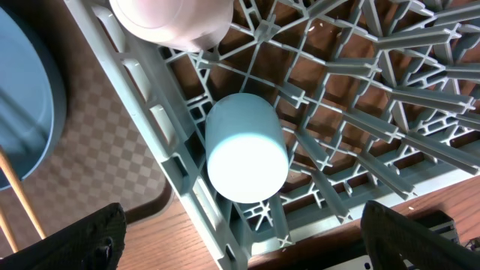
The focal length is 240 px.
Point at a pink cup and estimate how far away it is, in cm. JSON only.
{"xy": [172, 18], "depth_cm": 14.4}
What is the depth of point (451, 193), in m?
0.295
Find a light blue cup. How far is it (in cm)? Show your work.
Position in the image: (246, 148)
Edges: (206, 154), (284, 141)
Apparent span = √((284 - 206)² + (154 - 141)²) = 79 px
Physical span ≈ 5.6 cm
Depth = focal length · physical span / apparent span = 240 · 5.6 / 79 = 17.0 cm
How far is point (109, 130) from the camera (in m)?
0.269
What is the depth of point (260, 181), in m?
0.171
